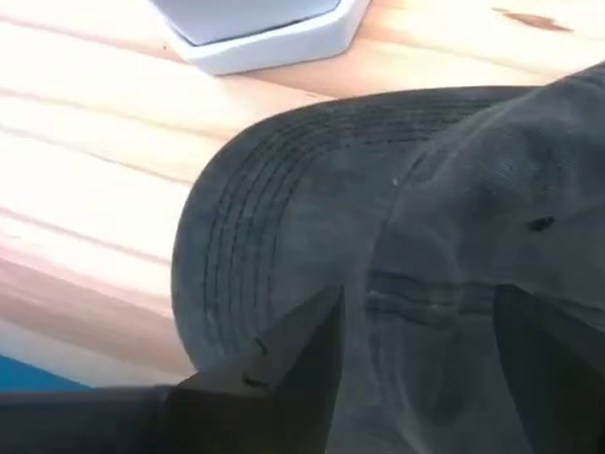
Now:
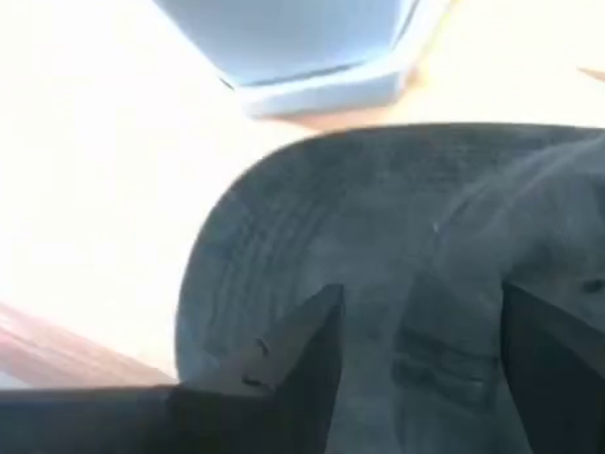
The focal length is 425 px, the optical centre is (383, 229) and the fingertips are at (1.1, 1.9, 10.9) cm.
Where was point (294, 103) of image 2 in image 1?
[248, 58]
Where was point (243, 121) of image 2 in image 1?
[203, 79]
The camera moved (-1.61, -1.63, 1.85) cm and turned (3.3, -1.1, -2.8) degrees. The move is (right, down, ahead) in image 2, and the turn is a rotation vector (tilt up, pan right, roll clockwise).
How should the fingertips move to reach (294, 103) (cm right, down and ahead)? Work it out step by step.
In image 1: (248, 58)
Lens distortion: small
Without the rotation = (248, 58) rotated by (-3.3, 1.1, 2.8) degrees = (267, 81)
Disparity in x = 267 - 294 = -27 px
Pixels from centre = 267 - 383 = -116 px
Depth = (focal length · move right - pixels from centre · move ahead) / disparity = (425 · (-1.61) - (-116) · 1.85) / (-27) = (-684.25 - (-214.6)) / (-27) = -469.65 / (-27) = 17.4 cm
Right of the camera = (x - centre x) · depth / focal length = (294 - 383) · 17.4 / 425 = -3.6 cm
Down from the camera = (y - centre y) · depth / focal length = (103 - 229) · 17.4 / 425 = -5.2 cm
From the fingertips = (right, down, depth) - fingertips = (-3.6, -5.2, 17.4) - (1.1, 1.9, 10.9) = (-4.7, -7.1, 6.5) cm
Between the fingers? no
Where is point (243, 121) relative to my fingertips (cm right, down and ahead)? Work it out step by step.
In image 1: (203, 79)
Lens distortion: small, but the point shifts too little to triangulate reliably
Depth ≈ 19.0 cm
Right of the camera = (x - centre x) · depth / focal length = (243 - 383) · 19.0 / 425 = -6.3 cm
Down from the camera = (y - centre y) · depth / focal length = (121 - 229) · 19.0 / 425 = -4.8 cm
From the fingertips = (right, down, depth) - fingertips = (-6.3, -4.8, 19.0) - (1.1, 1.9, 10.9) = (-7.4, -6.7, 8.1) cm
Between the fingers? no
